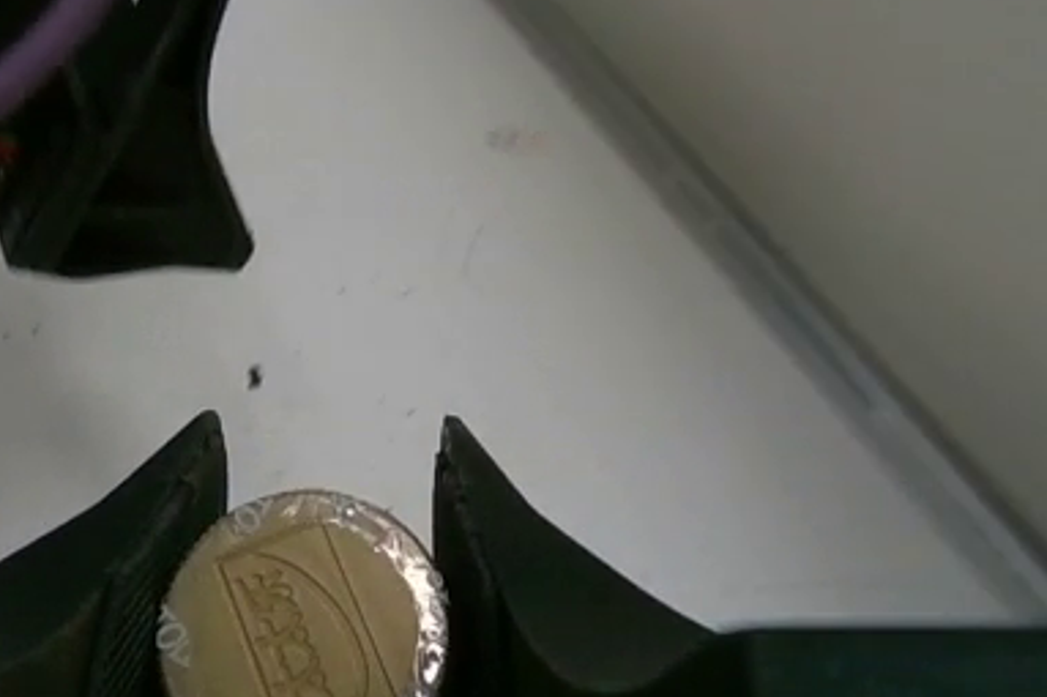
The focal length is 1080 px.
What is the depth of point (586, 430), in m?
0.489
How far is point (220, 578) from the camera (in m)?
0.101
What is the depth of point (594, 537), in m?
0.458
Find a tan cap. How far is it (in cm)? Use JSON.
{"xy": [304, 613], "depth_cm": 9.8}
